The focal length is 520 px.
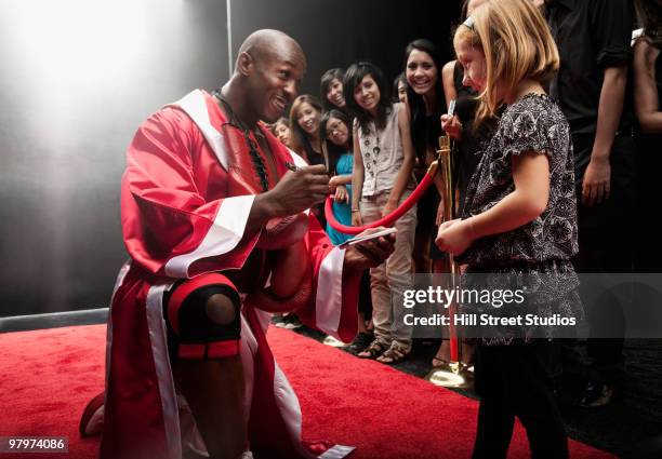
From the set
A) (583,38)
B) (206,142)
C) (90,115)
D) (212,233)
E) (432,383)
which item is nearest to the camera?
(212,233)

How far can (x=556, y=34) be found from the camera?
2234 mm

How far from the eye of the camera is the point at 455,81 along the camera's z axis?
270 centimetres

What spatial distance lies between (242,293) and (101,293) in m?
3.17

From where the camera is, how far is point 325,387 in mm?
2635

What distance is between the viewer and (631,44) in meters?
2.17

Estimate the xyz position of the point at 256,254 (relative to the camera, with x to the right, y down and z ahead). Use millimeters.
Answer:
(-246, 83, 1709)

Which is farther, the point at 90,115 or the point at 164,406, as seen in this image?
the point at 90,115

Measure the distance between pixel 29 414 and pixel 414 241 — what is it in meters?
2.38

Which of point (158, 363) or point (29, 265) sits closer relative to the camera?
point (158, 363)

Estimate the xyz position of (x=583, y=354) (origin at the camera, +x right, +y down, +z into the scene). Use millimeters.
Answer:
(1624, 807, 3312)

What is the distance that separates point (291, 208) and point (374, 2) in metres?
3.13

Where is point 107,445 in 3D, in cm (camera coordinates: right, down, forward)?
(-63, 61, 146)

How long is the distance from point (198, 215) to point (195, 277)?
6.5 inches

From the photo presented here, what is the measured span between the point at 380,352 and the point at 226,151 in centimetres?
205

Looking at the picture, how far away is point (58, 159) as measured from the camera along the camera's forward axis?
13.9 ft

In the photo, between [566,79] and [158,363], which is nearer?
[158,363]

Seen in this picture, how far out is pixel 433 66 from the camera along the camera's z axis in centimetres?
306

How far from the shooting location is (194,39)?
323cm

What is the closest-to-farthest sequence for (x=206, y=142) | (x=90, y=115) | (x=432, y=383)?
(x=206, y=142), (x=432, y=383), (x=90, y=115)

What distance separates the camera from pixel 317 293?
1.74 m

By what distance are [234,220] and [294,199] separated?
172 millimetres

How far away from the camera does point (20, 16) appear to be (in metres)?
3.65
